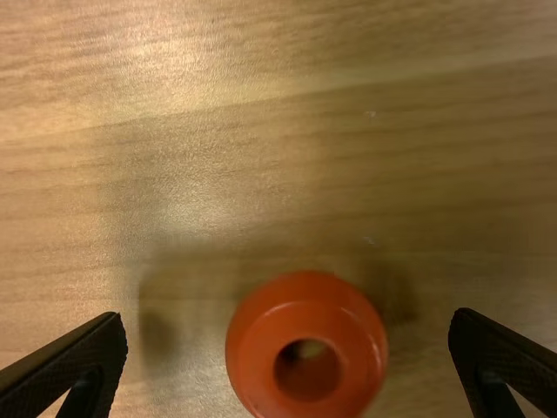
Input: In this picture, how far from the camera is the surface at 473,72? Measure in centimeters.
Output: 9.2 centimeters from the camera.
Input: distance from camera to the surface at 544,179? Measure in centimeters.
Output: 9.6 centimeters from the camera.
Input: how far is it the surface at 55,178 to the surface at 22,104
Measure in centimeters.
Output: Looks like 2.2 centimeters.
